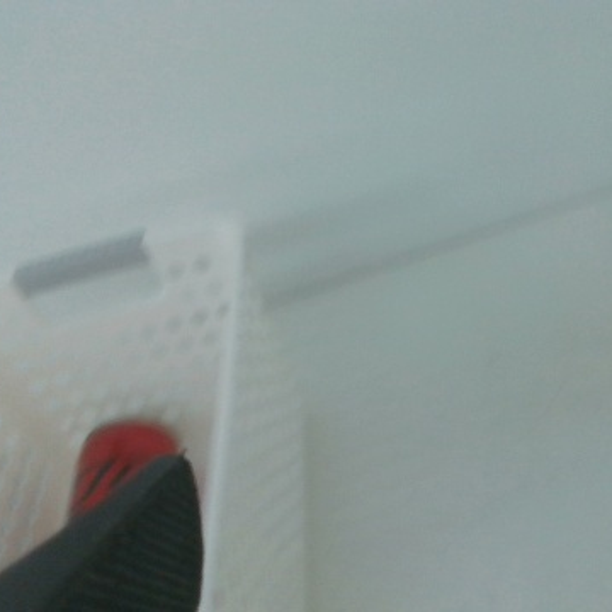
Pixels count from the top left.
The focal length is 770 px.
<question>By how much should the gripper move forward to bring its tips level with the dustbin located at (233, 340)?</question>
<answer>Something like 8.1 in.</answer>
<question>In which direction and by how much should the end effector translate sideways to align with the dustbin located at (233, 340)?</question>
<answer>Should be 3.2 in left.</answer>
